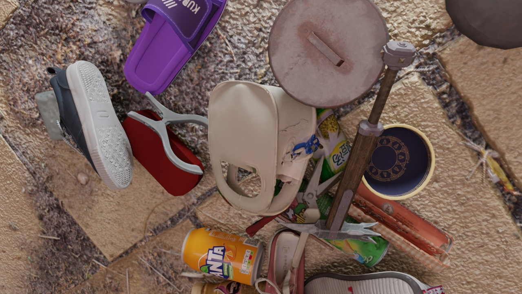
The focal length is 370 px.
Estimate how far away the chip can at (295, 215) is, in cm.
62.6
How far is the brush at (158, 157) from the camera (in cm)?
69.0
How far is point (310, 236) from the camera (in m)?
0.633
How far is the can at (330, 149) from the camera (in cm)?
59.5
